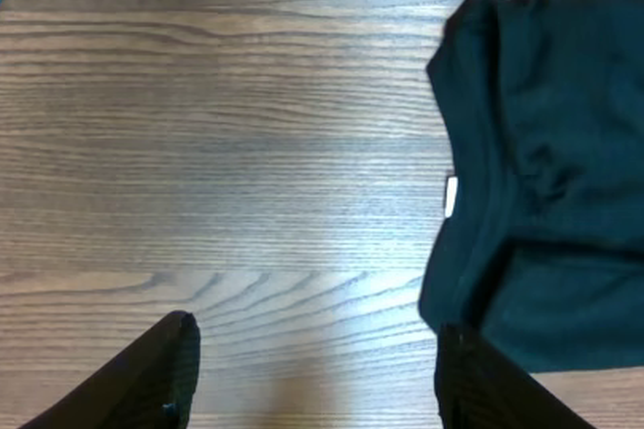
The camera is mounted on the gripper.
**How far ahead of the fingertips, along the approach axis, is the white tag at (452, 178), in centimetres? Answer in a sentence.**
Moving straight along its axis, the tool tip reaches the level of the white tag at (452, 178) after 20.1 centimetres.

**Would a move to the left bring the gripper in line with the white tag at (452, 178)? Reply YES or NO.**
NO

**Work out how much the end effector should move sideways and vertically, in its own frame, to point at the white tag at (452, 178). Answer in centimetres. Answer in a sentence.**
To line the gripper up with the white tag at (452, 178) in its own frame, it should move 7.8 centimetres to the right and 7.5 centimetres down.

